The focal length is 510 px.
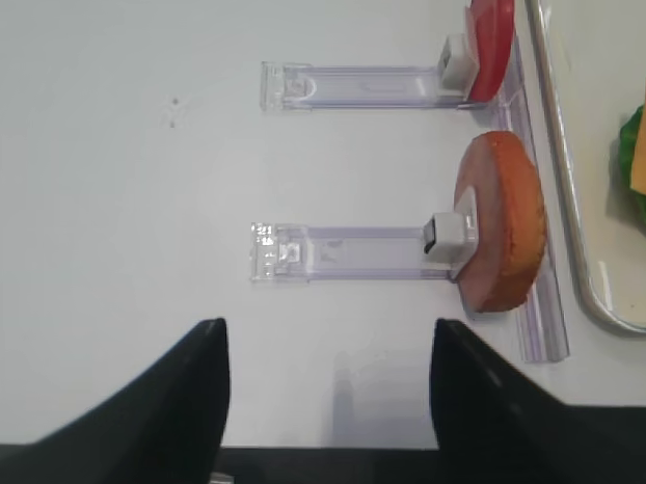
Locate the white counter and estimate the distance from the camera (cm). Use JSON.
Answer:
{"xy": [129, 203], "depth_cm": 33.7}

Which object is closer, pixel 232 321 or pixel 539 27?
pixel 232 321

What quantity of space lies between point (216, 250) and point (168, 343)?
62 millimetres

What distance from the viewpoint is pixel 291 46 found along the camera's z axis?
379mm

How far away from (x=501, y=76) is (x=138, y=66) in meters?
0.256

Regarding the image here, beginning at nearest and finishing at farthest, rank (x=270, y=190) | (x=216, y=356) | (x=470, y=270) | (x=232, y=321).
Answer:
(x=216, y=356)
(x=470, y=270)
(x=232, y=321)
(x=270, y=190)

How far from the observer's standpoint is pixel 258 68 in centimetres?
37.3

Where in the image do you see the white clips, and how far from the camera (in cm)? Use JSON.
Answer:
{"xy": [449, 233], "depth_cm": 27.5}

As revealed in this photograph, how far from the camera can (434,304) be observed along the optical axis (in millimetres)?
310

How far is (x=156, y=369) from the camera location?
0.303 ft

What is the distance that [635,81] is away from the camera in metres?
0.357

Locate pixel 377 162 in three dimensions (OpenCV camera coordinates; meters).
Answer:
(0.037, -0.054, 0.345)

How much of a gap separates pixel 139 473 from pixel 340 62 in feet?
1.144

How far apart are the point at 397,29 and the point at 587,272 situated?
220 mm

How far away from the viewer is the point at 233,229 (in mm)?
330

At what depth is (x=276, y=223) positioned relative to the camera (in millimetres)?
330

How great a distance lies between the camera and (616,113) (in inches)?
13.75

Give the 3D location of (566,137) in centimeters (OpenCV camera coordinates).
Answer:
(16.3, -7.0, 33.9)

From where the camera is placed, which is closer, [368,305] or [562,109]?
[368,305]
